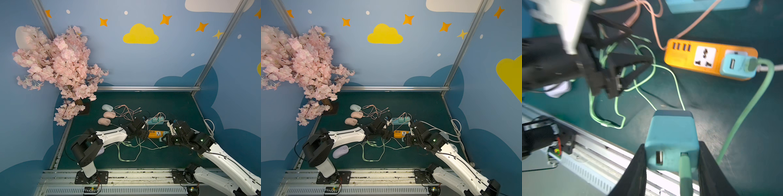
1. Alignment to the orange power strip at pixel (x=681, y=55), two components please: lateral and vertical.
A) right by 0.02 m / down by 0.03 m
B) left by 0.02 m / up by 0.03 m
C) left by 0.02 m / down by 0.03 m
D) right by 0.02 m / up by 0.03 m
D
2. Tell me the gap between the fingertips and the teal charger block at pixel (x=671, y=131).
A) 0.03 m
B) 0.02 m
B
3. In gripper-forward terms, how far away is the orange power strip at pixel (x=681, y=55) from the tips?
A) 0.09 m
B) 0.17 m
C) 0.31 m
B
